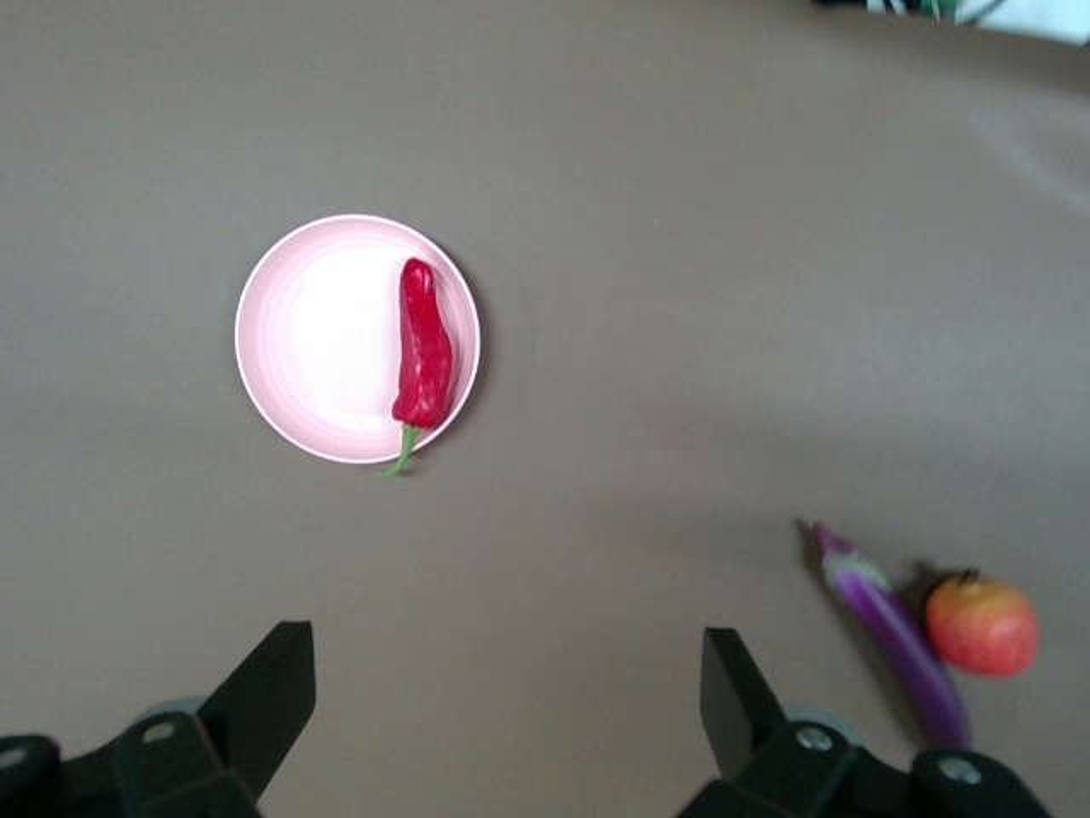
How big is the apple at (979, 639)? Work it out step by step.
Real size ~ 7.6 cm
Opposite edges: (974, 673), (988, 578)
Apparent size = sqrt((988 - 974)**2 + (673 - 578)**2) = 96 px
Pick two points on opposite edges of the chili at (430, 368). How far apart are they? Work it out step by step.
Real size ~ 4.0 cm
Opposite edges: (400, 366), (451, 370)
Apparent size = sqrt((451 - 400)**2 + (370 - 366)**2) = 51 px
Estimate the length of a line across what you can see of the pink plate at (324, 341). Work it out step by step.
Real size ~ 19.7 cm
Opposite edges: (246, 386), (468, 290)
Apparent size = sqrt((468 - 246)**2 + (386 - 290)**2) = 242 px
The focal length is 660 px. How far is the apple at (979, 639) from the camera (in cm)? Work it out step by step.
Distance = focal length * real size / apparent size = 660 * 7.6 / 96 = 52.2 cm
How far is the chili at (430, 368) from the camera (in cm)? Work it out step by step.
Distance = focal length * real size / apparent size = 660 * 4.0 / 51 = 51.8 cm
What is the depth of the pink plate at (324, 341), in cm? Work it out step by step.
Distance = focal length * real size / apparent size = 660 * 19.7 / 242 = 53.7 cm
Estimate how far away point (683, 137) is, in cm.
53.6
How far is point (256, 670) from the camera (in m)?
0.12
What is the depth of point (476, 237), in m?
0.55
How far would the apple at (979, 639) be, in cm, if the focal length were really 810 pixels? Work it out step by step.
Distance = focal length * real size / apparent size = 810 * 7.6 / 96 = 64.1 cm
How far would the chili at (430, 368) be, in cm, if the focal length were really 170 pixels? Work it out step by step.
Distance = focal length * real size / apparent size = 170 * 4.0 / 51 = 13.3 cm
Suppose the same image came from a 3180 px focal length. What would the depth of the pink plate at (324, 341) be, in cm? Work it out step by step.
Distance = focal length * real size / apparent size = 3180 * 19.7 / 242 = 258.9 cm
